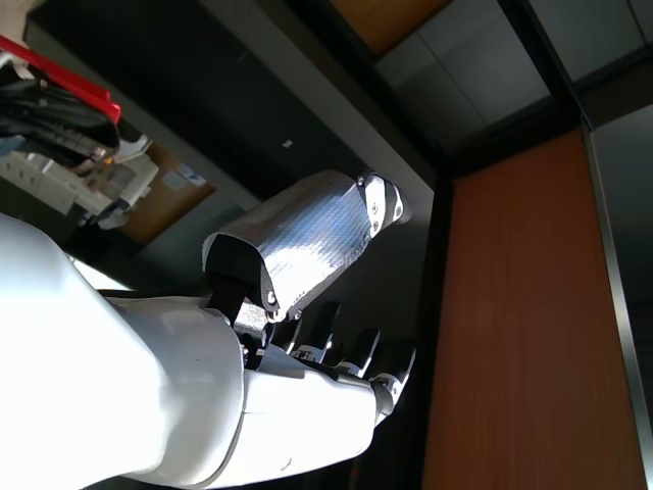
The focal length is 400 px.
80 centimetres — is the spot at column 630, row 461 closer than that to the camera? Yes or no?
Yes
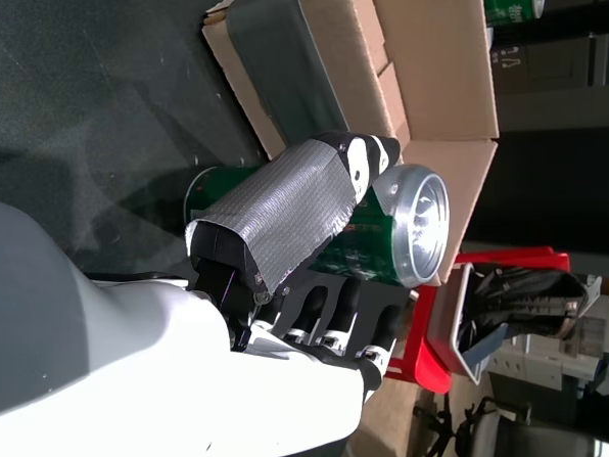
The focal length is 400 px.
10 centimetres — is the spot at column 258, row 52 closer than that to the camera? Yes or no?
No
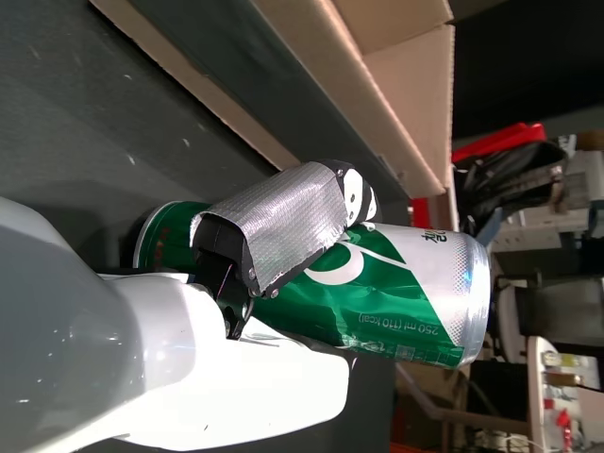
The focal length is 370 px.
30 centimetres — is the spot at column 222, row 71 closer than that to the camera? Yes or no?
Yes
